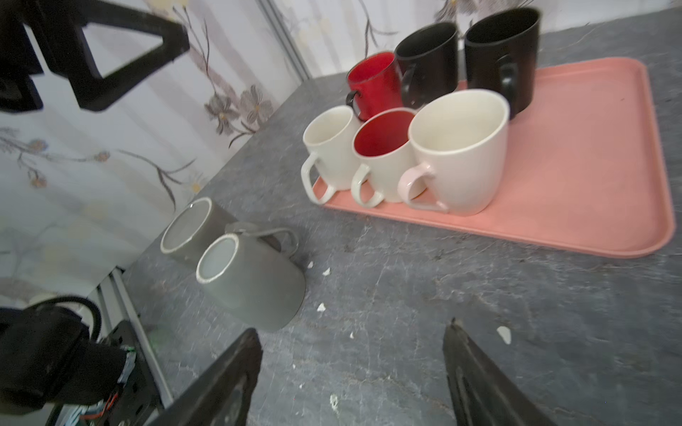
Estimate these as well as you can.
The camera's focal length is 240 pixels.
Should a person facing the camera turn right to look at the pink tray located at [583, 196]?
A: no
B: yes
A
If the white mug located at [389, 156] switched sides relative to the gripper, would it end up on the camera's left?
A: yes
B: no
A
